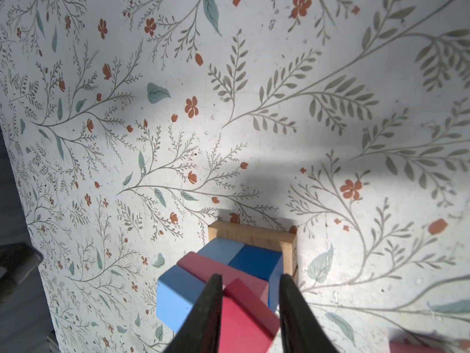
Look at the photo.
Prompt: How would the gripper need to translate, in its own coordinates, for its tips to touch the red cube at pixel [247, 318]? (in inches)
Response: left by 0.0 in; down by 0.3 in; back by 0.4 in

